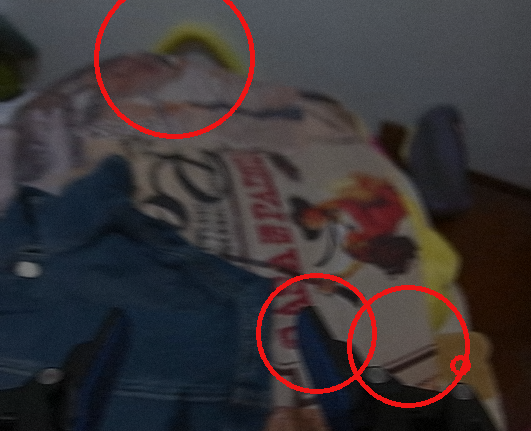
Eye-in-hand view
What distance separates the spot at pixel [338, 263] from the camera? The spot at pixel [338, 263] lies at roughly 32.1 cm from the camera.
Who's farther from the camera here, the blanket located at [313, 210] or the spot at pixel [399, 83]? When the blanket located at [313, 210] and the spot at pixel [399, 83] are compared by camera distance, the farther is the spot at pixel [399, 83].
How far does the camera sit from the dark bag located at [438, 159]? Along the camera's viewing axis, the dark bag located at [438, 159] is 119.1 cm out.
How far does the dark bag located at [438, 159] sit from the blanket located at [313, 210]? Straight-line distance, the blanket located at [313, 210] to the dark bag located at [438, 159]: 109.2 cm.
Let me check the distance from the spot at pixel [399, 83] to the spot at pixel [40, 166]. distance from the spot at pixel [399, 83] to the spot at pixel [40, 166] is roughly 135.8 cm
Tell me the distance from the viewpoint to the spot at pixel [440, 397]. The z-distance from the camera to the spot at pixel [440, 397] is 7.0 cm.
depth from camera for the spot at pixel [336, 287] The distance between the lens and the spot at pixel [336, 287] is 30.0 cm.
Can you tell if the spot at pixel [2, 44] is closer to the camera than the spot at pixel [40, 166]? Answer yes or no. no
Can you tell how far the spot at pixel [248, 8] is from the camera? The camera is separated from the spot at pixel [248, 8] by 108.7 cm.
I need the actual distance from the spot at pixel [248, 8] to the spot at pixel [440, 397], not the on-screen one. In the real scene, the spot at pixel [248, 8] and the spot at pixel [440, 397] are separated by 134.6 cm, point to point.
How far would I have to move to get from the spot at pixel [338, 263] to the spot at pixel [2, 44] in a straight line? The distance from the spot at pixel [338, 263] to the spot at pixel [2, 44] is 170.5 cm.
